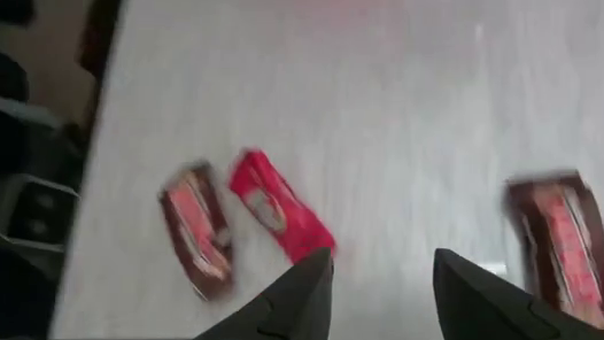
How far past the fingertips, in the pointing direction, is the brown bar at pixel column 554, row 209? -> about 0.079 m
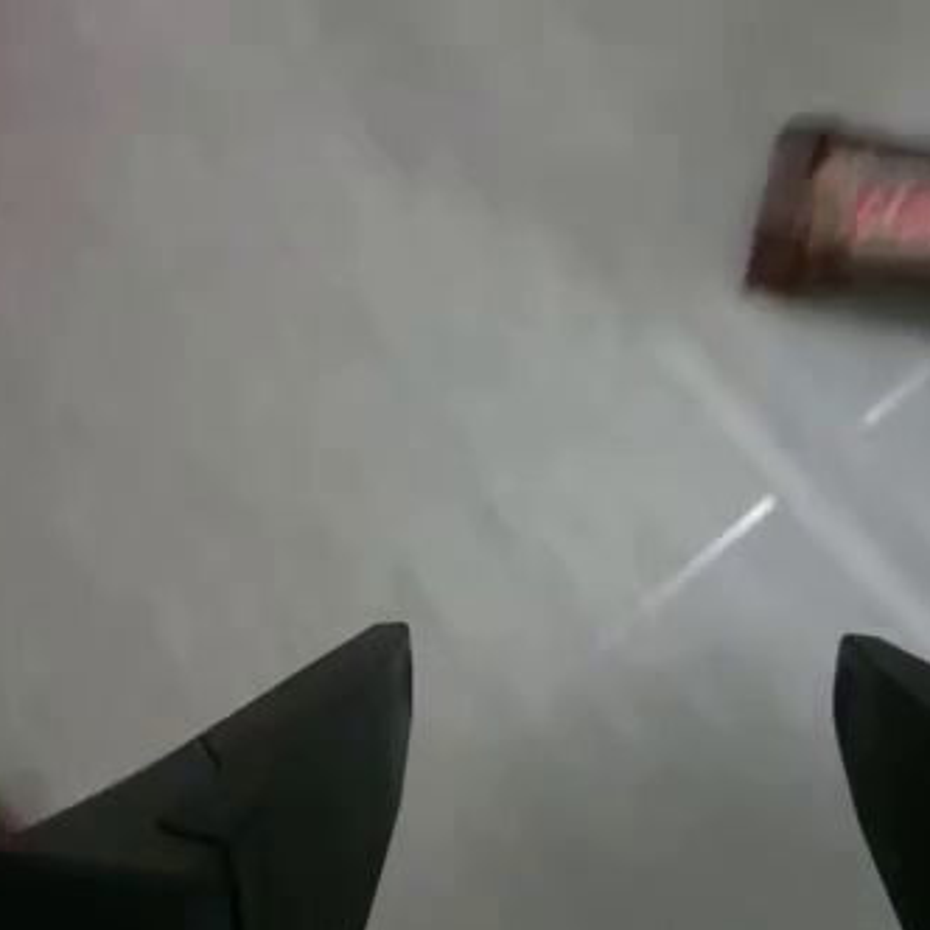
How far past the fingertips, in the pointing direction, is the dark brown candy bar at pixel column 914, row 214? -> about 0.101 m
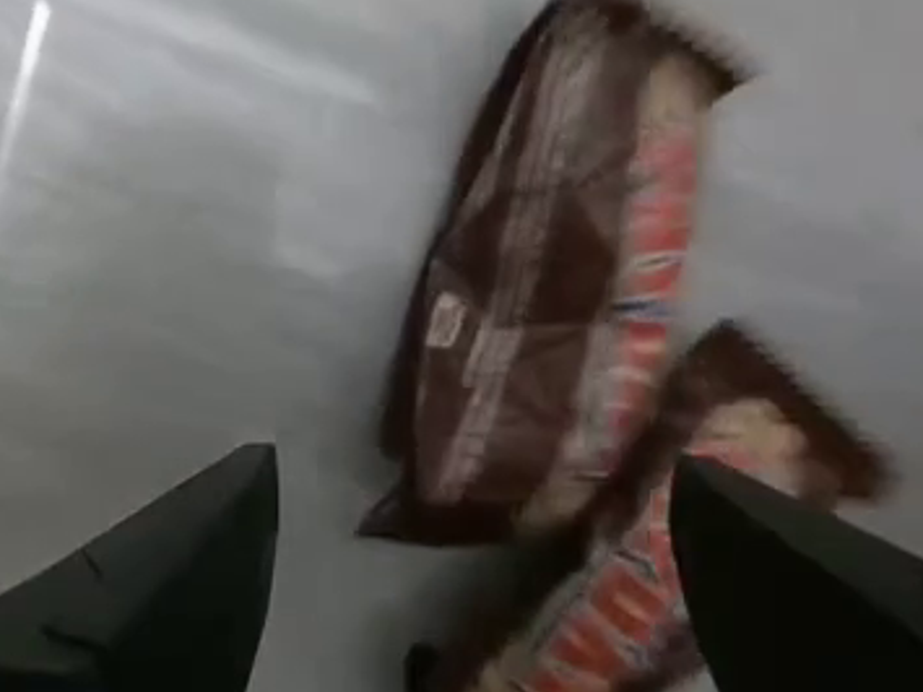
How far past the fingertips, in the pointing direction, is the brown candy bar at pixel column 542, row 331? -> about 0.031 m
